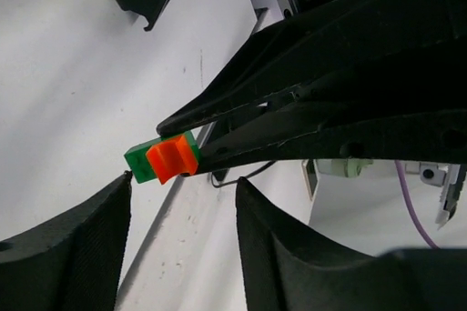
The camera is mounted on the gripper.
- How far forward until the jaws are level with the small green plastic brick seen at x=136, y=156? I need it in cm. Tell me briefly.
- Close to 1.5 centimeters.
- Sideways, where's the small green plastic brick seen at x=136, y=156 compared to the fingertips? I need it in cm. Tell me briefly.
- Something like 2.2 centimeters left.
